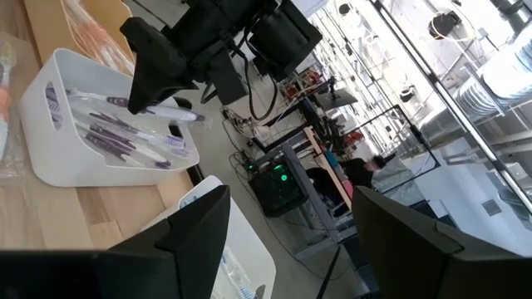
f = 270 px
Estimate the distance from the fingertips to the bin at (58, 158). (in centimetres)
Approximately 26.7 cm

